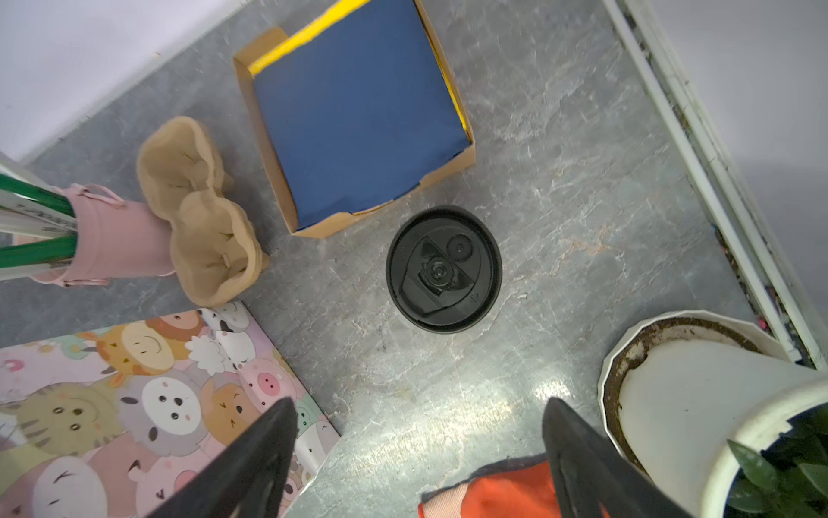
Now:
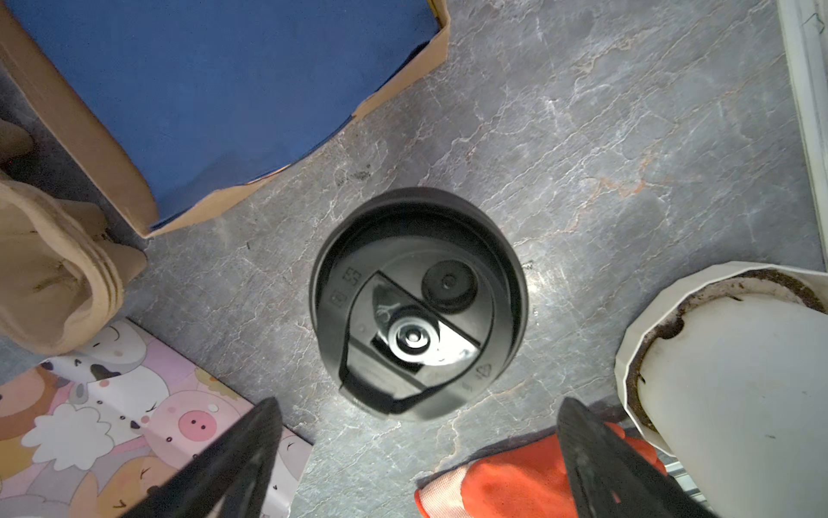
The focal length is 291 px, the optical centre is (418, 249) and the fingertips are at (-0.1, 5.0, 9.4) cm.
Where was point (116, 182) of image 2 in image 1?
[285, 204]
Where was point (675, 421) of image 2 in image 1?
[647, 443]
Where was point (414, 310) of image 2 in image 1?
[441, 257]
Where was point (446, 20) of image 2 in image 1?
[472, 142]
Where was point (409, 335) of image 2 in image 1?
[437, 270]
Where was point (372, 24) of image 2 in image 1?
[436, 141]
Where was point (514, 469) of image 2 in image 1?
[510, 485]
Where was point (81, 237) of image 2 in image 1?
[252, 234]
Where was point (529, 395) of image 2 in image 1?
[525, 415]
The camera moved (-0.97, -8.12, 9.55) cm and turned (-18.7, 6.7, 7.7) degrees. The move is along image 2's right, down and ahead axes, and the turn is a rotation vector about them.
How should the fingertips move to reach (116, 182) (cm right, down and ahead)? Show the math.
Same point in image 1: (285, 204)
Lens distortion: small
Corrected for the turn = (285, 204) rotated by (18.7, -6.7, -7.7) degrees = (211, 116)
Disparity in x = 211 − 116 = 95 px
Pixels from centre = 211 − 418 = -207 px
Depth = (focal length × move right − pixels from centre × move ahead) ÷ disparity = (291 × (-0.97) − (-207) × 9.55) ÷ 95 = (-282.27 − (-1976.85)) ÷ 95 = 1694.58 ÷ 95 = 17.8 cm
Right of the camera ≈ -18.6 cm
Down from the camera ≈ -3.8 cm
Offset = (right, down, depth) − fingertips = (-18.6, -3.8, 17.8) − (-0.1, 5.0, 9.4) = (-18.5, -8.8, 8.4) cm
Is that point where the fingertips would close? no
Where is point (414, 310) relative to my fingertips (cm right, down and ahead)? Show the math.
Same point in image 1: (441, 257)
Lens distortion: small
Corrected for the turn = (441, 257) rotated by (18.7, -6.7, -7.7) degrees = (401, 159)
Disparity in y = 159 − 310 = -151 px
Pixels from centre = 159 − 249 = -90 px
Depth = (focal length × move down − pixels from centre × move ahead) ÷ disparity = (291 × (-8.12) − (-90) × 9.55) ÷ (-151) = (-2362.92 − (-859.5)) ÷ (-151) = -1503.42 ÷ (-151) = 10.0 cm
Right of the camera = (x − centre x) × depth ÷ focal length = (414 − 418) × 10.0 ÷ 291 = -0.1 cm
Down from the camera = (y − centre y) × depth ÷ focal length = (310 − 249) × 10.0 ÷ 291 = 2.1 cm
Offset = (right, down, depth) − fingertips = (-0.1, 2.1, 10.0) − (-0.1, 5.0, 9.4) = (0.0, -2.9, 0.6) cm
Is that point where the fingertips would close? no
